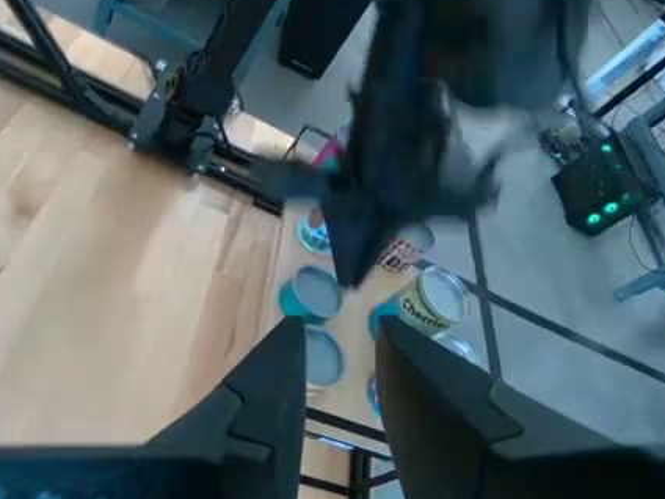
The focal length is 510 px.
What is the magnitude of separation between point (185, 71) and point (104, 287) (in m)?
0.315

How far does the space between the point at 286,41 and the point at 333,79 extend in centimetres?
40.9

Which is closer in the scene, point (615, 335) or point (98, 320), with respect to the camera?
point (98, 320)

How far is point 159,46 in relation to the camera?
2065mm

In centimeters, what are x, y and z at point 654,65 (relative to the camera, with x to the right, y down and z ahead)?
(255.7, -147.0, 424.8)

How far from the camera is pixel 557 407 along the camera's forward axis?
245.6 centimetres

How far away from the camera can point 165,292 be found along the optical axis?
0.641 m

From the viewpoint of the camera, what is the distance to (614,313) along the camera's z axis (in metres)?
3.300

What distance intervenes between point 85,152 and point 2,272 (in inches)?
8.80

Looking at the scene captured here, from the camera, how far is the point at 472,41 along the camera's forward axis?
261 mm

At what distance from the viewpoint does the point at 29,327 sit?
525mm

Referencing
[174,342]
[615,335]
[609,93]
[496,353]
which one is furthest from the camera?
[609,93]

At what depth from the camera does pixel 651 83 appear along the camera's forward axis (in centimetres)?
430.4

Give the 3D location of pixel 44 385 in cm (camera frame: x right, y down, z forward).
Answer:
(-30.5, 14.4, 50.3)

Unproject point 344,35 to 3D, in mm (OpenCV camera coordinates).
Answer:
(54, -1137, 2696)

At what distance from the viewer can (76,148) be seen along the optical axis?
68.5 cm

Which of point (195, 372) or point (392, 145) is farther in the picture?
point (195, 372)

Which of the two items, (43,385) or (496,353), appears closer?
(43,385)

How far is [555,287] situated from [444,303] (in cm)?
282.7

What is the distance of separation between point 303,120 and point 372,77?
2.411 m

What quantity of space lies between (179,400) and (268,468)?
0.563 meters

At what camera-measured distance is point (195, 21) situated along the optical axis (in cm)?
208.4

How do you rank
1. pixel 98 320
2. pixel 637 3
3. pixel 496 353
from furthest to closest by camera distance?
pixel 637 3
pixel 496 353
pixel 98 320
